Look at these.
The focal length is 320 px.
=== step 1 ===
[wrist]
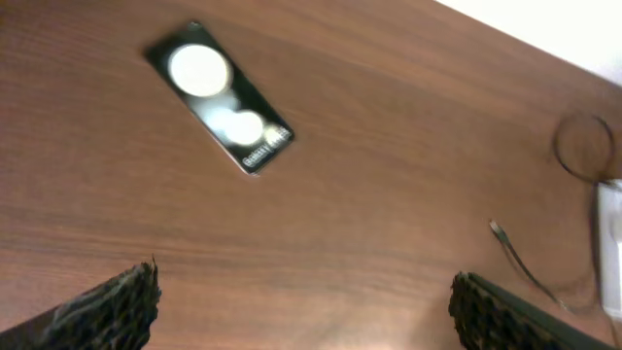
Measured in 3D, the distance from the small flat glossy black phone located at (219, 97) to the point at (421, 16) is 31.9 cm.
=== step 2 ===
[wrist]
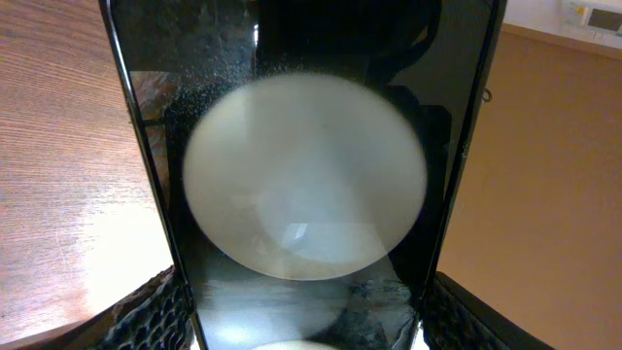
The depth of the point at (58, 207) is 27.9 cm.
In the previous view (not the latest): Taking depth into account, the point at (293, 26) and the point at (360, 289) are 31.9 cm apart.
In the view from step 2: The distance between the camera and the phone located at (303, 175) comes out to 7.3 cm.
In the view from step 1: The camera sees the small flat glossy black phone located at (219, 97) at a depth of 33.2 cm.
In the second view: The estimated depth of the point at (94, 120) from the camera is 26.4 cm.
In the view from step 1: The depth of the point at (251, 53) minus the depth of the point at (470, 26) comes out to -12.6 cm.
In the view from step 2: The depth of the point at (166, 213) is 7.8 cm.
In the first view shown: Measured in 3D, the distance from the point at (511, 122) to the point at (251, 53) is 39.9 cm.
